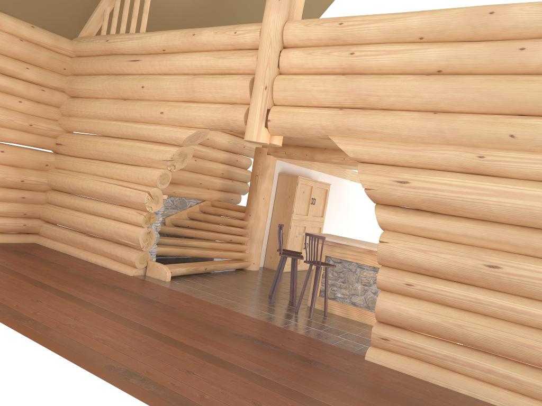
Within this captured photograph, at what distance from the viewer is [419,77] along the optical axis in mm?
5900

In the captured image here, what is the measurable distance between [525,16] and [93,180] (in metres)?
7.58

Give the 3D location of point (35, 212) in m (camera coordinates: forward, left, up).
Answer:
(9.93, 4.99, -0.20)

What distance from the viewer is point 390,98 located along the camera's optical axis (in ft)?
19.9

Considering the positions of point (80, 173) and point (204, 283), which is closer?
point (204, 283)

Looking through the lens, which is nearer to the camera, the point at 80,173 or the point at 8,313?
the point at 8,313

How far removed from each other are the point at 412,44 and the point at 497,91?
4.27 ft

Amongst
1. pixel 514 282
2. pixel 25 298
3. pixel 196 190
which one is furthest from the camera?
pixel 196 190

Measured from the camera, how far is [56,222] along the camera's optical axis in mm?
9759

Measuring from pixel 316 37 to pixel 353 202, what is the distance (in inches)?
385

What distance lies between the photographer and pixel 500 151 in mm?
5345

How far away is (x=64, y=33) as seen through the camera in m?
9.81

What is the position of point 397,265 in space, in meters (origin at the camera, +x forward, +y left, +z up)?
(5.86, -1.58, -0.78)

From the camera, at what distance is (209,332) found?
5894mm

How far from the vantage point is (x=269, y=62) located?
7055 millimetres

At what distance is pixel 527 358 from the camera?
4.99 metres

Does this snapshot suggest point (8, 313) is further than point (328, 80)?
No

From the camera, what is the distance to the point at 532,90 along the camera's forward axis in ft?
16.9

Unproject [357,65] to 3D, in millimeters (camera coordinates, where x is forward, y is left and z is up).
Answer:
(6429, -1178, 1881)

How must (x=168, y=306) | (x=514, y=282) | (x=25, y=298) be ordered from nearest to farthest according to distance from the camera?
(x=514, y=282) < (x=25, y=298) < (x=168, y=306)

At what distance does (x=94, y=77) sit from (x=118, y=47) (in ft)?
2.75

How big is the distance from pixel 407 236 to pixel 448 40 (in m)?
2.50

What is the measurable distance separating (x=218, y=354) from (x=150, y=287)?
2949 millimetres
